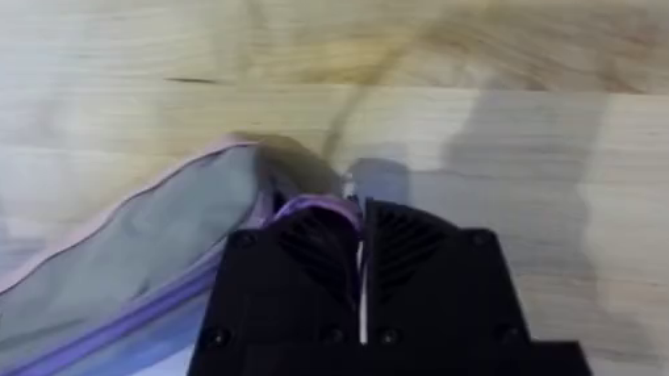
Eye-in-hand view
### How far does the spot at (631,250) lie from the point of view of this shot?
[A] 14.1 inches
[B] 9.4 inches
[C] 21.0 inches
B

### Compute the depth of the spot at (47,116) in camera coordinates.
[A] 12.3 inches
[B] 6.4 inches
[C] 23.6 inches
A

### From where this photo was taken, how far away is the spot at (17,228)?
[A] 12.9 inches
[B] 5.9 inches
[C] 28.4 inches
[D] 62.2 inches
A

